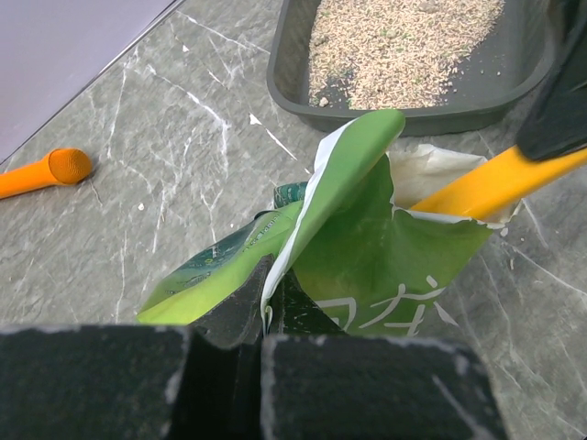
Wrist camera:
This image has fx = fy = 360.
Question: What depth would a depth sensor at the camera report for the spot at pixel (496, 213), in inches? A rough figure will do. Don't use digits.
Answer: Seven inches.

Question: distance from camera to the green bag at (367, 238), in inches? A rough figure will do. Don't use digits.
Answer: Six inches.

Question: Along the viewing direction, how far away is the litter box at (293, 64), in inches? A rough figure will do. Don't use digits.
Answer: Sixteen inches.

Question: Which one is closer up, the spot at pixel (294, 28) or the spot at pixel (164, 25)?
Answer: The spot at pixel (294, 28).

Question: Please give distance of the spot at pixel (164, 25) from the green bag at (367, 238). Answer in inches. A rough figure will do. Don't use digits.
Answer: Twenty-three inches.

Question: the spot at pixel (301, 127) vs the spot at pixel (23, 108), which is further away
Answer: The spot at pixel (23, 108).

